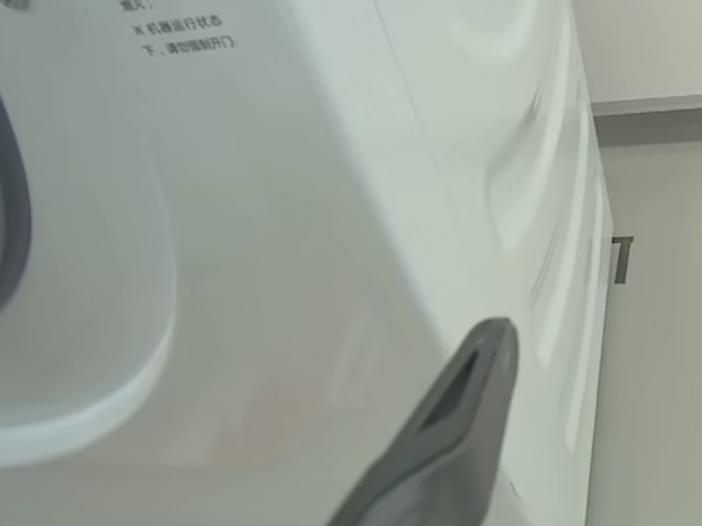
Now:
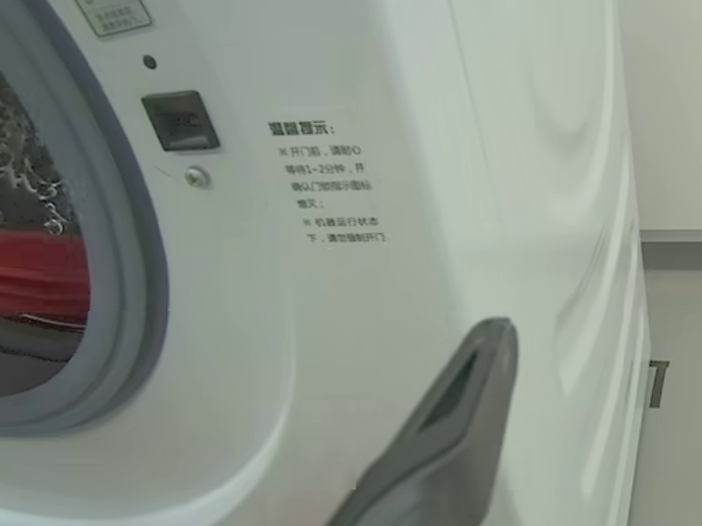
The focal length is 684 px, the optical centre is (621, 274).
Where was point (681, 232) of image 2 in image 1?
[635, 102]
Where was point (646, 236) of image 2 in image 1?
[598, 108]
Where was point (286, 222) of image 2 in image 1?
[116, 34]
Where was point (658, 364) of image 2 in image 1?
[621, 240]
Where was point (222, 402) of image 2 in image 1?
[112, 280]
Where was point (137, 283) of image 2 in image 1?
out of view
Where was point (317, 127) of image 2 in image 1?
out of view
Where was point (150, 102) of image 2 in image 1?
out of view
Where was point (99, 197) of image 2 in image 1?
out of view
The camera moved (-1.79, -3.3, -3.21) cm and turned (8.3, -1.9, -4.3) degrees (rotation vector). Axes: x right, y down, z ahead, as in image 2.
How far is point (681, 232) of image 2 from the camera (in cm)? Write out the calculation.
In image 1: (635, 102)
Lens distortion: small
With the camera's turn undone = (635, 102) rotated by (-8.3, 1.9, 4.3) degrees = (666, 206)
Parallax in y = 206 - 232 = -26 px
Pixels from centre = 206 - 274 = -68 px
Depth = (focal length * move down - pixels from centre * move ahead) / parallax = (684 * (-3.3) - (-68) * (-3.21)) / (-26) = (-2257.2 - 218.28) / (-26) = -2475.48 / (-26) = 95.2 cm
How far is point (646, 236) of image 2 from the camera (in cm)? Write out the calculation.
In image 1: (598, 108)
Lens distortion: small
With the camera's turn undone = (598, 108) rotated by (-8.3, 1.9, 4.3) degrees = (630, 210)
Parallax in y = 210 - 236 = -26 px
Pixels from centre = 210 - 274 = -64 px
Depth = (focal length * move down - pixels from centre * move ahead) / parallax = (684 * (-3.3) - (-64) * (-3.21)) / (-26) = (-2257.2 - 205.44) / (-26) = -2462.64 / (-26) = 94.7 cm
